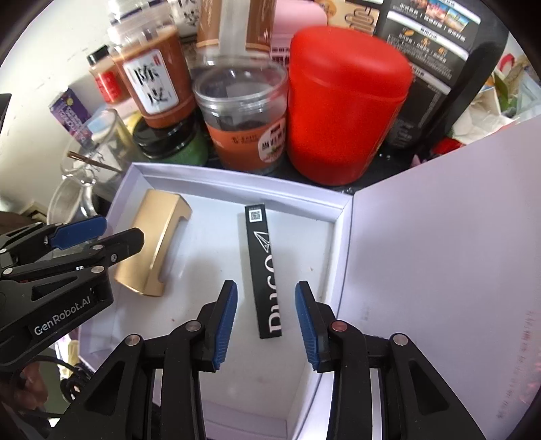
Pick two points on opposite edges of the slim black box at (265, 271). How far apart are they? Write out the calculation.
Real span ~ 1.9 cm
Edges: (251, 273), (274, 270)
Span in pixels = sqrt((274 - 251)**2 + (273 - 270)**2) = 23 px
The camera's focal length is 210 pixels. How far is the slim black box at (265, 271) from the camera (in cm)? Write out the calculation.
Distance from the camera = focal length * real span / span in pixels = 210 * 1.9 / 23 = 17.3 cm
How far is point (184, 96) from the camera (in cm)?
14.8
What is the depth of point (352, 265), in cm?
13.3
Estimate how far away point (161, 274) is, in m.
0.197
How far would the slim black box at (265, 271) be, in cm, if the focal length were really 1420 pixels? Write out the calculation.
Distance from the camera = focal length * real span / span in pixels = 1420 * 1.9 / 23 = 117.3 cm
